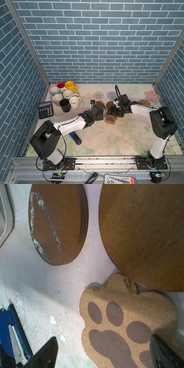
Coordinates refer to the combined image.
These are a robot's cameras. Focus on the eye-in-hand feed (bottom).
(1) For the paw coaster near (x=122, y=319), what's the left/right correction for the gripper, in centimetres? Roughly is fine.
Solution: 2 cm right
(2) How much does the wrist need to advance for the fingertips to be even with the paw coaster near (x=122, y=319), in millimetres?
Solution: about 22 mm
